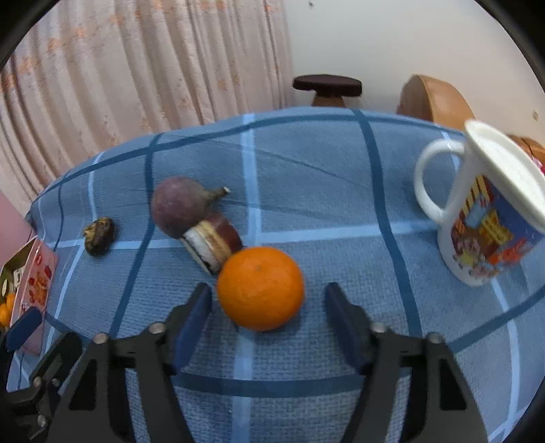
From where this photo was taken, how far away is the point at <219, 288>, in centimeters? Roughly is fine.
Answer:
11 cm
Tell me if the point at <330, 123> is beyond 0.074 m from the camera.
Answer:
yes
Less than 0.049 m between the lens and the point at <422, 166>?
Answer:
no
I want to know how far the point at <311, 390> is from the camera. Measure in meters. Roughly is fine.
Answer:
0.09 m
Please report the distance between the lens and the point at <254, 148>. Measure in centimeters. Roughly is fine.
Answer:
16 cm
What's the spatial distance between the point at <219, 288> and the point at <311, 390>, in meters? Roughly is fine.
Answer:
0.08 m
